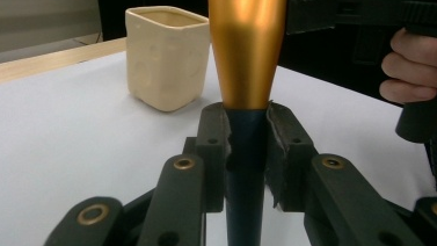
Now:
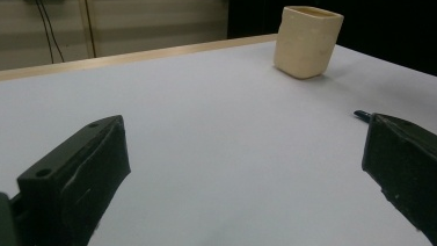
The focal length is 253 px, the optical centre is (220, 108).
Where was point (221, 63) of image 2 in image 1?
[40, 100]
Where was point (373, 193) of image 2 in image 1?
out of view
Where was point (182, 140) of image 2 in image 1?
out of view
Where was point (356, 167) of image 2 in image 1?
out of view
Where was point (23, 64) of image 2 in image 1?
out of view
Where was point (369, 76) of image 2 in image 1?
hidden
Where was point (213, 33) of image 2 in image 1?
[87, 25]
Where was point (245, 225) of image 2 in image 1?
out of view
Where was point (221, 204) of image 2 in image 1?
out of view
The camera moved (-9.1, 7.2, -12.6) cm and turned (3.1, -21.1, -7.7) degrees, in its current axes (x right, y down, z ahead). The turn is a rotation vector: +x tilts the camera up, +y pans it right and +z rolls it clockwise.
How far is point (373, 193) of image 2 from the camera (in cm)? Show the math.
Same point in image 1: out of view, so can't triangulate
Depth ≈ 23.4 cm
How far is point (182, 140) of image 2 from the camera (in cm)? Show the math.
Same point in image 1: out of view, so can't triangulate
Depth ≈ 27.0 cm
